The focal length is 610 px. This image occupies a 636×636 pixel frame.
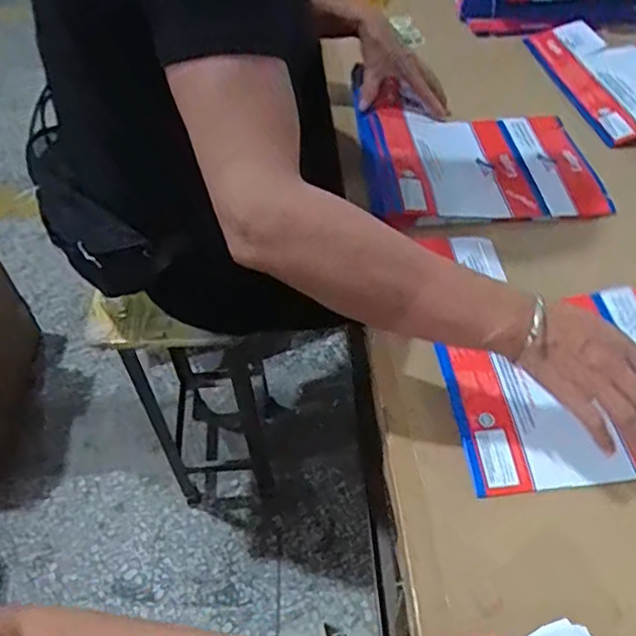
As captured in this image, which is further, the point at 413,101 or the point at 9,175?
the point at 9,175

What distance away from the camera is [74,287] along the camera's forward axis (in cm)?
168.2

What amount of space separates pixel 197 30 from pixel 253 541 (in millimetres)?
938

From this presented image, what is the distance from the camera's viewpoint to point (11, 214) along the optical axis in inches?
71.55

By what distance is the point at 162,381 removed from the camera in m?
1.517

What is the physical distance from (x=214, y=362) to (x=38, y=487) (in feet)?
1.519

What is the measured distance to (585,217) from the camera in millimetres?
798

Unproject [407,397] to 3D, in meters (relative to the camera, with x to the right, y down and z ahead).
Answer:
(0.091, 0.082, 0.610)

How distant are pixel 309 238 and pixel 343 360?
117.7cm

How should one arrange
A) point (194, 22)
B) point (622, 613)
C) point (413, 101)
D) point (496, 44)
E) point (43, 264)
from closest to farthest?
point (622, 613), point (194, 22), point (413, 101), point (496, 44), point (43, 264)

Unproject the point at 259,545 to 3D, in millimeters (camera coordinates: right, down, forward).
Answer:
(-121, 474, 1224)

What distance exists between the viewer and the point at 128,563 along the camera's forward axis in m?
1.204

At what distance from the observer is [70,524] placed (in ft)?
4.118

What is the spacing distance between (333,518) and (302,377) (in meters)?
0.451

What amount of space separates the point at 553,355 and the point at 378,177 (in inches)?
17.03

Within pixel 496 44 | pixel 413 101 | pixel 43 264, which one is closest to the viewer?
pixel 413 101

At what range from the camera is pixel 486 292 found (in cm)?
48.5

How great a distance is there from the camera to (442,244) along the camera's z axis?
77.5 cm

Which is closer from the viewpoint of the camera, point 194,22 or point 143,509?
point 194,22

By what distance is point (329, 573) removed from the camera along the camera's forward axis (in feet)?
3.879

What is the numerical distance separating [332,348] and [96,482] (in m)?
0.659

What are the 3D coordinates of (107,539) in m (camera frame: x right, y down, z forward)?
(-0.430, 0.456, 1.227)

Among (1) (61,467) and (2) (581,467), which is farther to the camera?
(1) (61,467)
